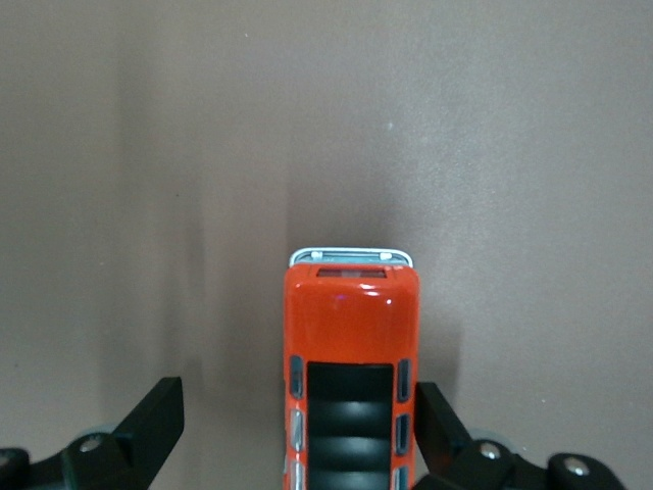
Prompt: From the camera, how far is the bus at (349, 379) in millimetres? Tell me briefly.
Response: Roughly 132 millimeters from the viewpoint.

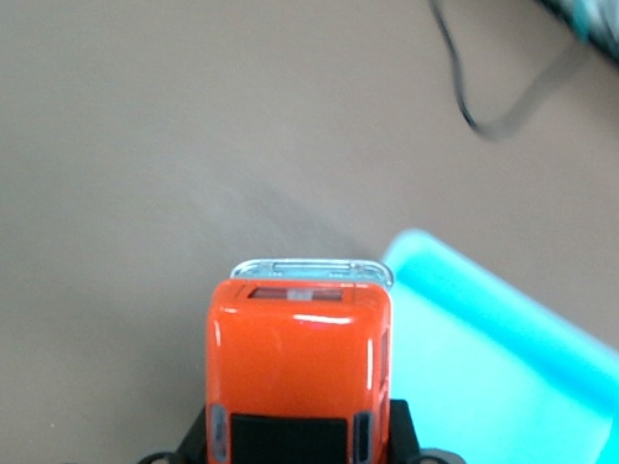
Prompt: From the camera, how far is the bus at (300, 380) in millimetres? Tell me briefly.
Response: Roughly 111 millimeters from the viewpoint.

